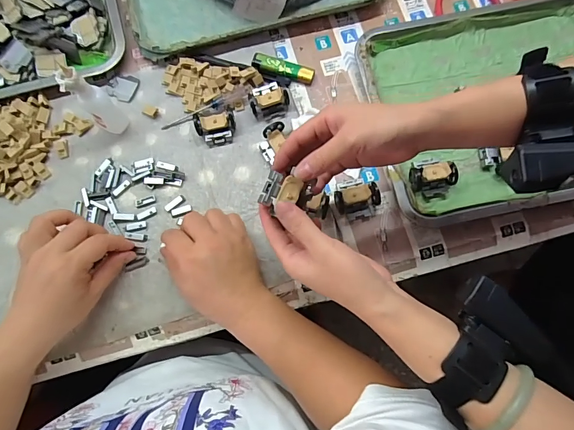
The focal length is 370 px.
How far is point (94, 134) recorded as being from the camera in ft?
1.531

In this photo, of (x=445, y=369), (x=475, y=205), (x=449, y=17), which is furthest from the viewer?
(x=449, y=17)

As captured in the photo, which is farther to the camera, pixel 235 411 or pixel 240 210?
pixel 240 210

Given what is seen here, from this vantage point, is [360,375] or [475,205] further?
[475,205]

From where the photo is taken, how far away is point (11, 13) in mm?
470

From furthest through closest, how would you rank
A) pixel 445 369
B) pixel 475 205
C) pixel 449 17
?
1. pixel 449 17
2. pixel 475 205
3. pixel 445 369

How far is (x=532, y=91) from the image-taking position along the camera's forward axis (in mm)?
272

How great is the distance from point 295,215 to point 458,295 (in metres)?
0.452

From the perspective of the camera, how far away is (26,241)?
0.362 meters

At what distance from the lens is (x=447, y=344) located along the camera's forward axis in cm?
26.4

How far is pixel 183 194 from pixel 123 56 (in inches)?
8.30

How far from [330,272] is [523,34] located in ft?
1.448

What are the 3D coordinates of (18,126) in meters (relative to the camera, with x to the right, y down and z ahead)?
(-0.331, -0.109, 0.456)

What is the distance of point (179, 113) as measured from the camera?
0.467m

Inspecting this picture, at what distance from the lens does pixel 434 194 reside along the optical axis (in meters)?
0.419

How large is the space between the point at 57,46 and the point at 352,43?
1.243 feet

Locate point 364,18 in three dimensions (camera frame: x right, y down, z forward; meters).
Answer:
(0.106, -0.266, 0.496)

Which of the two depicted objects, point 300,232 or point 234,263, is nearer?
point 300,232

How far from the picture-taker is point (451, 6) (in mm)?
499

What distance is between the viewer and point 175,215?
436 millimetres

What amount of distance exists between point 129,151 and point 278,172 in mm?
227

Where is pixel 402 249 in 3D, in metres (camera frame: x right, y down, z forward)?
(0.129, 0.039, 0.415)

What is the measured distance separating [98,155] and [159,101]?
0.332 ft
